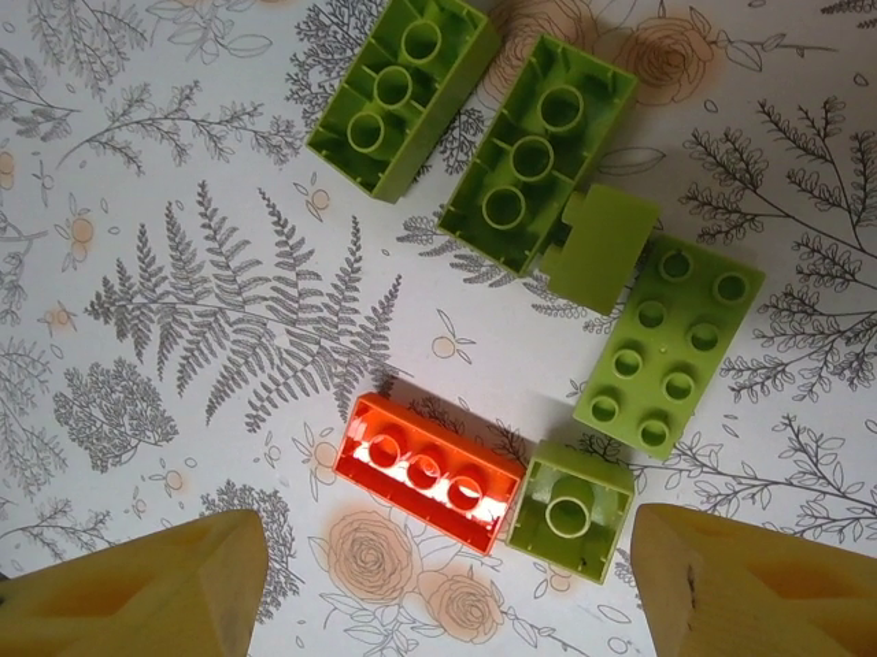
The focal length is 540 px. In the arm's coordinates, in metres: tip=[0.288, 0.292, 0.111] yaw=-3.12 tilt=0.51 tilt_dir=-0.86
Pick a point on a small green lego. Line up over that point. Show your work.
Small green lego: at (428, 51)
Going straight down, the gripper lands at: (538, 416)
Gap right in the image ≈ -0.029 m
Gap up in the image ≈ 0.119 m
Image right, in the arm's axes = (cos(yaw), sin(yaw)) = (cos(-3.12), sin(-3.12)) = (-1.000, -0.022)
Image up, in the arm's axes = (-sin(yaw), cos(yaw)) = (0.022, -1.000)
Move = gap right × image right + gap up × image up = -0.029 × (-1.000, -0.022) + 0.119 × (0.022, -1.000) = (0.032, -0.118) m
Target = tip + move = (0.288, 0.292) + (0.032, -0.118) = (0.320, 0.174) m
Length of the move = √(0.032² + (-0.118)²) = 0.122 m
Lined up already (within 0.02 m)? 0.122 ≥ 0.02, so no
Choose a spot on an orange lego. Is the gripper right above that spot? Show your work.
Orange lego: at (406, 459)
Going straight down, the gripper lands at: (538, 416)
Gap right in the image ≈ -0.046 m
Gap up in the image ≈ -0.017 m
Image right, in the arm's axes = (cos(yaw), sin(yaw)) = (cos(-3.12), sin(-3.12)) = (-1.000, -0.022)
Image up, in the arm's axes = (-sin(yaw), cos(yaw)) = (0.022, -1.000)
Move = gap right × image right + gap up × image up = -0.046 × (-1.000, -0.022) + (-0.017) × (0.022, -1.000) = (0.046, 0.018) m
Target = tip + move = (0.288, 0.292) + (0.046, 0.018) = (0.334, 0.310) m
Length of the move = √(0.046² + 0.018²) = 0.049 m
Lined up (within 0.02 m)? 0.049 ≥ 0.02, so no
